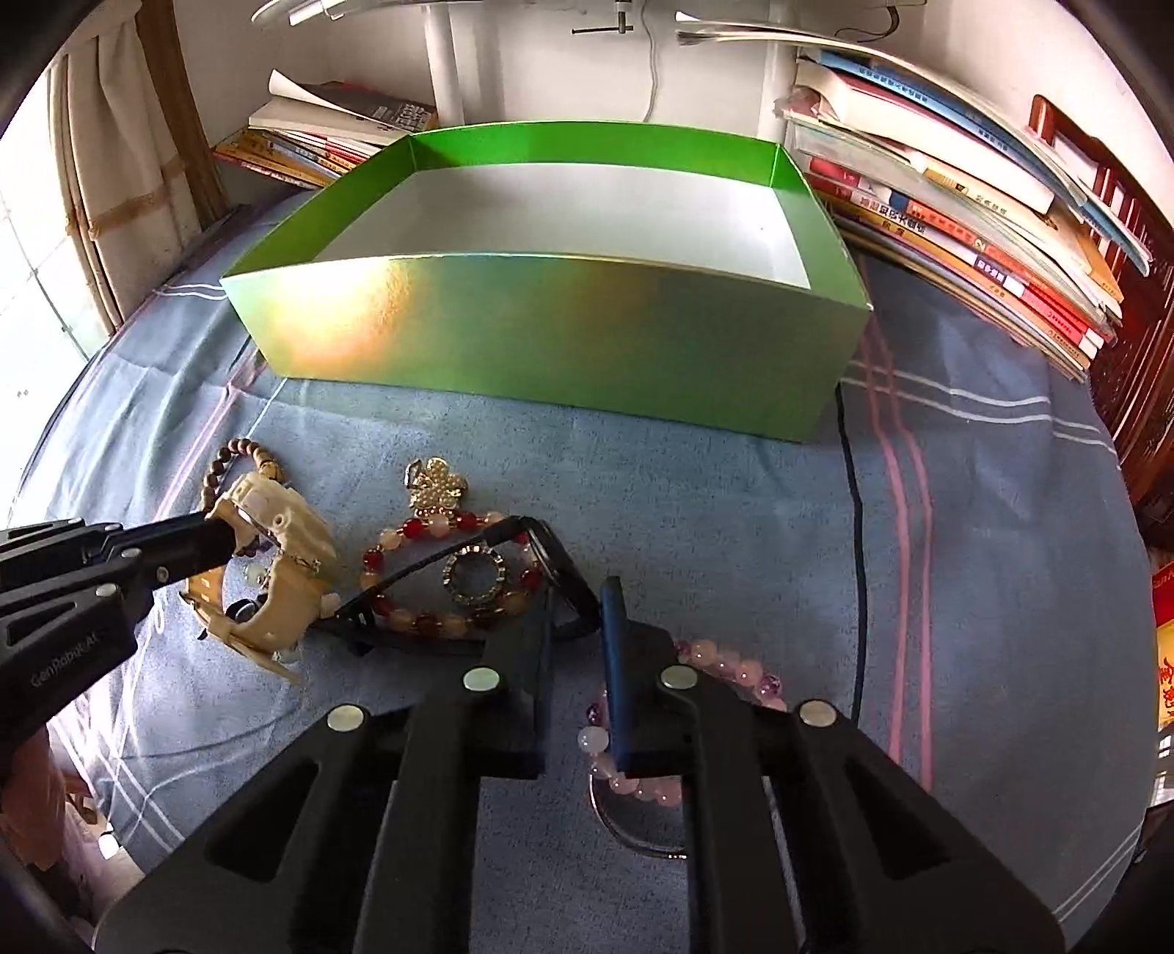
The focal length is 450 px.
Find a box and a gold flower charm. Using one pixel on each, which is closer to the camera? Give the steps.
Box: at (670, 273), depth ≈ 12.4 cm
Gold flower charm: at (434, 488), depth ≈ 15.8 cm
Compare the depths: 12.4 < 15.8
Closer to the camera: box
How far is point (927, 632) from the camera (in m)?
0.126
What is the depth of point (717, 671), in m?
0.120
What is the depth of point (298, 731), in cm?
11.7
